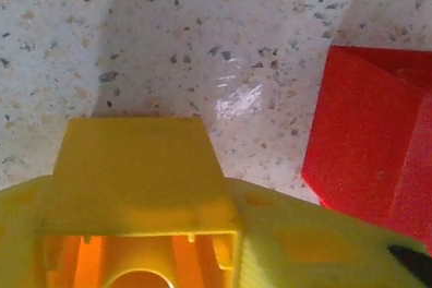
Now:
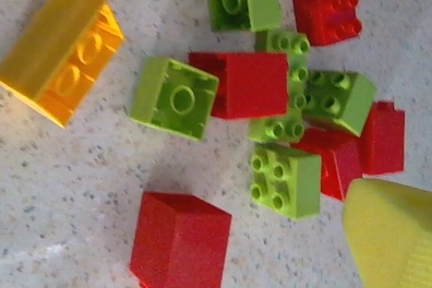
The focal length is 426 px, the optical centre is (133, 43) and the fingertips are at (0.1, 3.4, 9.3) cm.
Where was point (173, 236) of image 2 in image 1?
[406, 131]
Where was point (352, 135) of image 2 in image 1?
out of view
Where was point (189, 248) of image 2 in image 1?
out of view
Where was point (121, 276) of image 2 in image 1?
[286, 188]
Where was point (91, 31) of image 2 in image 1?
out of view
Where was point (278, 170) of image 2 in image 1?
out of view
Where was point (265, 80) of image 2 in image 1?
out of view
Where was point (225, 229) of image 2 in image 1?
out of view
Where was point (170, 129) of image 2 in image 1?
out of view
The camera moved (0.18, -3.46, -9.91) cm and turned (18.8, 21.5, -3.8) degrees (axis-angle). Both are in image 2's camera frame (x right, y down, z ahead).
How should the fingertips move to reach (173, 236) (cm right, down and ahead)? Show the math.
Same point in image 1: (406, 131)
Lens distortion: small
With the camera's turn undone = (406, 131) rotated by (-18.8, -21.5, 3.8) degrees = (225, 281)
Shift in x = 225 − 173 = 52 px
Pixels from centre = 225 − 133 = 92 px
Depth = (focal length × move right − pixels from centre × move ahead) / shift = (426 × 0.18 − 92 × (-9.91)) / 52 = (76.68 − (-911.72)) / 52 = 988.4 / 52 = 19.0 cm
Right of the camera = (x − centre x) × depth / focal length = (173 − 133) × 19.0 / 426 = 1.8 cm
Down from the camera = (y − centre y) × depth / focal length = (236 − 43) × 19.0 / 426 = 8.6 cm
From the fingertips = (right, down, depth) − fingertips = (1.8, 8.6, 19.0) − (0.1, 3.4, 9.3) = (1.7, 5.2, 9.7) cm
Between the fingers? no
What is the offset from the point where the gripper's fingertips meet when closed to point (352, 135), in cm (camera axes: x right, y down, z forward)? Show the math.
Same point in image 1: out of view, so can't triangulate
Depth ≈ 24.2 cm
Right of the camera ≈ 12.6 cm
Down from the camera ≈ 5.3 cm
From the fingertips = (right, down, depth) − fingertips = (12.6, 5.3, 24.2) − (0.1, 3.4, 9.3) = (12.5, 1.9, 14.9) cm
Between the fingers? no
